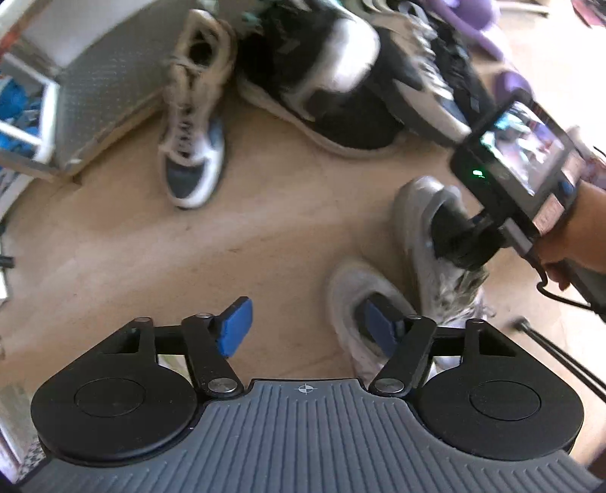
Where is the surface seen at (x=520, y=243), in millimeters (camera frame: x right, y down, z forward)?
(157, 3, 166)

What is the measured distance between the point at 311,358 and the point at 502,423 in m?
0.326

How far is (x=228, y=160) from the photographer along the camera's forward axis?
37.3cm

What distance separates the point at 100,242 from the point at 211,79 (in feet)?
1.042

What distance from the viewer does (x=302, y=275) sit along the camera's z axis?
35.4cm

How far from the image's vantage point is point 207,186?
0.340 metres

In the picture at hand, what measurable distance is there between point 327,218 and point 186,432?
32.5cm

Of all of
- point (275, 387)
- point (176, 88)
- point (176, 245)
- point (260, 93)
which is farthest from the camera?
point (176, 245)

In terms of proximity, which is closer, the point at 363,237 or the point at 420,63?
the point at 420,63

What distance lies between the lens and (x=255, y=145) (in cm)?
37.4

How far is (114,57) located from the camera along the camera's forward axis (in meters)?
0.356

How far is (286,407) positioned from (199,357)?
0.032m

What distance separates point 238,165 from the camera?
37.2 cm

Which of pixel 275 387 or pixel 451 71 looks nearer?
pixel 275 387

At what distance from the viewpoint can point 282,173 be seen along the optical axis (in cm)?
36.8

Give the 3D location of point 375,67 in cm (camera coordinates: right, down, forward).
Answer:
(8.1, -20.6, 28.8)

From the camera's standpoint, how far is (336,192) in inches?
14.23

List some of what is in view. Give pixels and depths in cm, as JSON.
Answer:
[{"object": "floor", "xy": [113, 243], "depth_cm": 37.4}]
